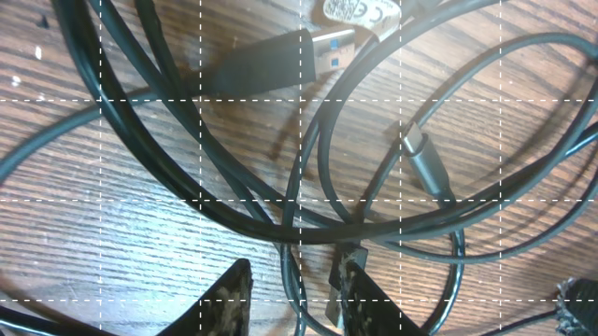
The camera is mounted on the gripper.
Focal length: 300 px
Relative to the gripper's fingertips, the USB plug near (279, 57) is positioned 5 mm left, 63 mm up and 19 mm forward.
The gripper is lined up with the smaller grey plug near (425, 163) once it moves 44 mm right and 28 mm up.
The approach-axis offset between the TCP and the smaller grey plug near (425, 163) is 24 mm.
